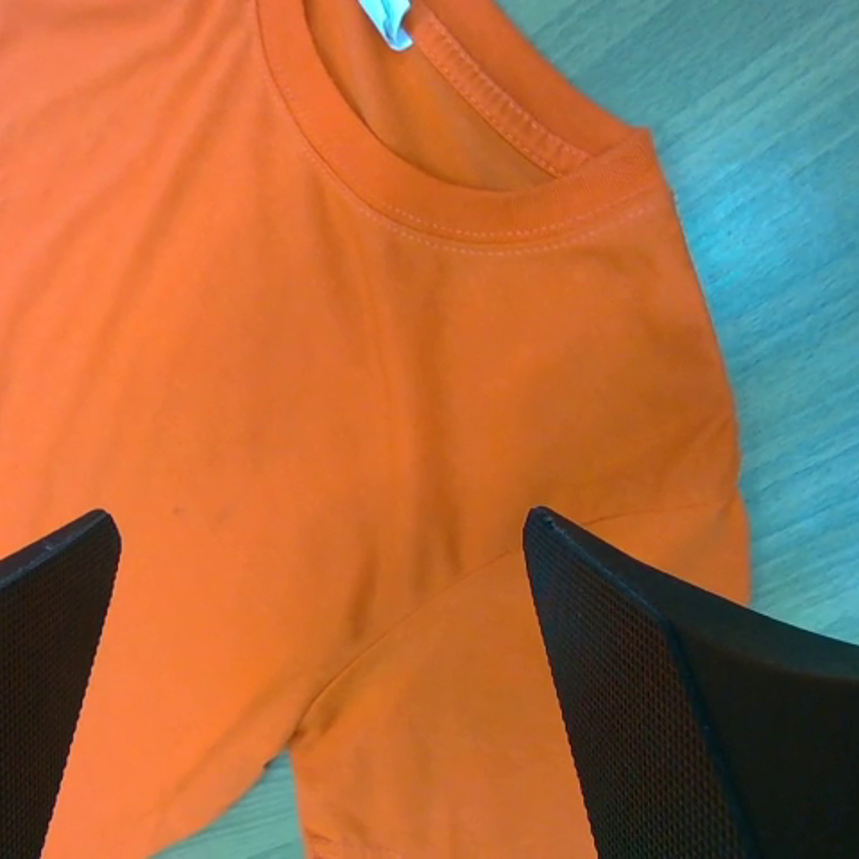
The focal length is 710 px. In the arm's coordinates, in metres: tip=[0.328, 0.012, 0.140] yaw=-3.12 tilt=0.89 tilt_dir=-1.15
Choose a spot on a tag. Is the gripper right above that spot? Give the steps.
Tag: pixel (394, 25)
Going straight down, the gripper lands at: (471, 462)
Gap right in the picture ≈ -0.026 m
Gap up in the picture ≈ 0.158 m
Picture right, in the arm's axes = (cos(yaw), sin(yaw)) = (cos(-3.12), sin(-3.12)) = (-1.000, -0.022)
Picture up, in the arm's axes = (-sin(yaw), cos(yaw)) = (0.022, -1.000)
Move = gap right × picture right + gap up × picture up = -0.026 × (-1.000, -0.022) + 0.158 × (0.022, -1.000) = (0.029, -0.157) m
Target = tip + move = (0.328, 0.012) + (0.029, -0.157) = (0.357, -0.145) m
Length of the move = √(0.029² + (-0.157)²) = 0.160 m
Lined up (within 0.02 m)? 0.160 ≥ 0.02, so no
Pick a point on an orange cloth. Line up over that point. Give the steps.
Orange cloth: pixel (235, 276)
Going straight down, the gripper lands at: (471, 462)
Gap right in the picture ≈ -0.099 m
Gap up in the picture ≈ 0.074 m
Picture right, in the arm's axes = (cos(yaw), sin(yaw)) = (cos(-3.12), sin(-3.12)) = (-1.000, -0.022)
Picture up, in the arm's axes = (-sin(yaw), cos(yaw)) = (0.022, -1.000)
Move = gap right × picture right + gap up × picture up = -0.099 × (-1.000, -0.022) + 0.074 × (0.022, -1.000) = (0.101, -0.072) m
Target = tip + move = (0.328, 0.012) + (0.101, -0.072) = (0.429, -0.060) m
Length of the move = √(0.101² + (-0.072)²) = 0.124 m
Lined up already (within 0.02 m)? 0.124 ≥ 0.02, so no
